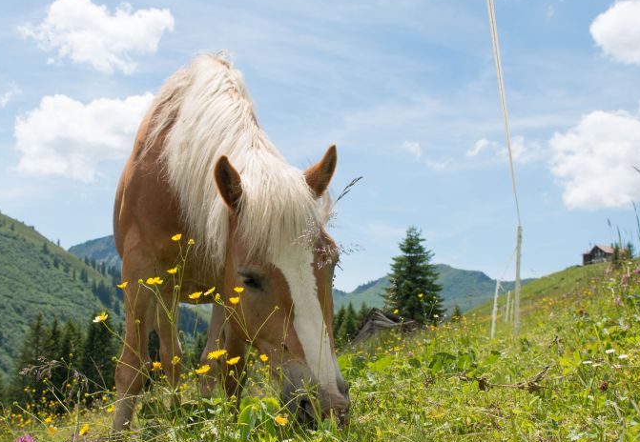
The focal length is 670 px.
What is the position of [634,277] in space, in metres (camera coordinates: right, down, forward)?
(3.56, 0.67, 7.99)

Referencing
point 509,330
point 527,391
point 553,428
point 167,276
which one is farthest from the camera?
point 509,330

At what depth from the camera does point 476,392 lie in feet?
15.9

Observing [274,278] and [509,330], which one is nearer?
[274,278]

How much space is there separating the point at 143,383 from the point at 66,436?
3.71 m

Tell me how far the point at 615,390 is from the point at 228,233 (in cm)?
286

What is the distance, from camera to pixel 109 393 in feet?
12.3

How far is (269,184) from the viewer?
4914 mm

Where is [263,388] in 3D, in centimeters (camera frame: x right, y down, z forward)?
(-38, 112, 441)

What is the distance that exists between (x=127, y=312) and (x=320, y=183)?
6.72ft

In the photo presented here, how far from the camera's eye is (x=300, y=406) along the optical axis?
13.7ft

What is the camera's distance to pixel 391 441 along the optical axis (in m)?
3.58

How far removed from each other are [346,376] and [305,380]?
7.82ft

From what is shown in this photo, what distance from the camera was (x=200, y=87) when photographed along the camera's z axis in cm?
651

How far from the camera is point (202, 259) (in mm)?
5823

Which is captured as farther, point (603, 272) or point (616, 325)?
point (603, 272)

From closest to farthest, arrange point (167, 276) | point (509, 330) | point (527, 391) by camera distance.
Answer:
point (527, 391), point (167, 276), point (509, 330)

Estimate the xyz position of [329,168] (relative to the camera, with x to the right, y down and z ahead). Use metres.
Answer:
(0.06, -0.43, 5.70)

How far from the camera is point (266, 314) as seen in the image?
15.5 ft

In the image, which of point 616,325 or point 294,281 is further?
point 616,325

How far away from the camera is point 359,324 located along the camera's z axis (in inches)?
1587

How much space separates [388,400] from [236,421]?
1604 millimetres

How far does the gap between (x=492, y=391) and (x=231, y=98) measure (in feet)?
11.2
